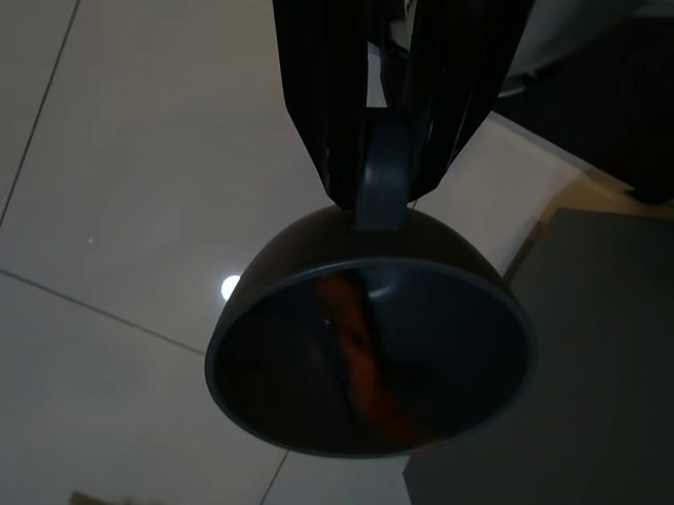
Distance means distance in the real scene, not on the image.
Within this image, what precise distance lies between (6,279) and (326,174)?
738 millimetres

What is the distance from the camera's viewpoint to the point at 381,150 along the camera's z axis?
7.9 centimetres

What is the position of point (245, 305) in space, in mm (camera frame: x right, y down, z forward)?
(-20, 13, 94)

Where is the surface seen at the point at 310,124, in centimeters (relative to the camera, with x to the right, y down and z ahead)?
(-0.5, -2.1, 7.4)

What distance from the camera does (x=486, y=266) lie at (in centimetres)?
9.6

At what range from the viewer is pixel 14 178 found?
23.57 inches

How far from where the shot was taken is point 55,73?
22.81 inches

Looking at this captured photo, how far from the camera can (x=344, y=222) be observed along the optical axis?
0.310 feet

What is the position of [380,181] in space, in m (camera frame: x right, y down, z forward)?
(0.008, -0.012, 0.080)

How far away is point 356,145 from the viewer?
76mm

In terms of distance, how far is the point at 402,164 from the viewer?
80mm

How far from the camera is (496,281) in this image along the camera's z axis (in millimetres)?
92

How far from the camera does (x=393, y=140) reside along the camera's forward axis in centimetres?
7.9
